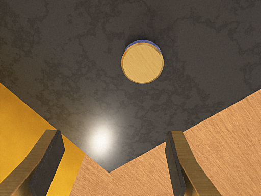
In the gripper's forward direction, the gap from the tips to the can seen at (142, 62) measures 26.6cm.
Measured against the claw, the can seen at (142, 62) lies right.
